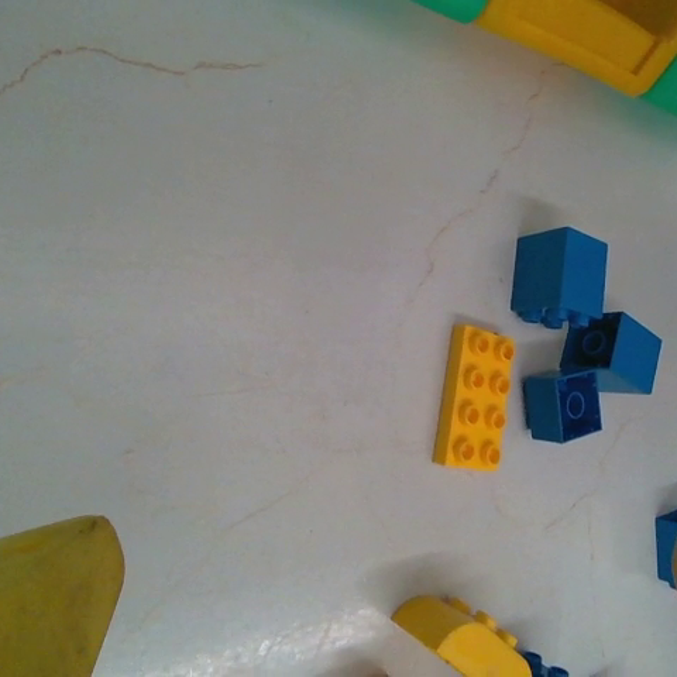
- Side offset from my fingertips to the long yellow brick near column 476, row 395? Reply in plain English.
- 4 centimetres right to line up with the long yellow brick near column 476, row 395.
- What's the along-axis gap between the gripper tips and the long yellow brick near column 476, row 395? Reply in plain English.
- Something like 15 centimetres.
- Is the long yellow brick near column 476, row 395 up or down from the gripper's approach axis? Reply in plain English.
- In the gripper frame, the vertical direction toward the long yellow brick near column 476, row 395 is down.
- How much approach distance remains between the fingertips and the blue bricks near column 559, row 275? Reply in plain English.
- 18 centimetres forward.
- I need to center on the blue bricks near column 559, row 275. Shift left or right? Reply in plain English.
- Going by the photo, right.
